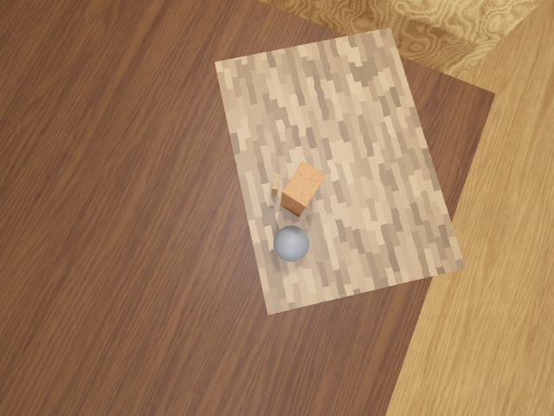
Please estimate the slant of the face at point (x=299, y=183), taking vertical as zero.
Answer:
90 deg
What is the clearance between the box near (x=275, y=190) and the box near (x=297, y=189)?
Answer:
1.3 centimetres
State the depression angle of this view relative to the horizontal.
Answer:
81 deg
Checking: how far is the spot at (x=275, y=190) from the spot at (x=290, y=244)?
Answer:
8.9 centimetres
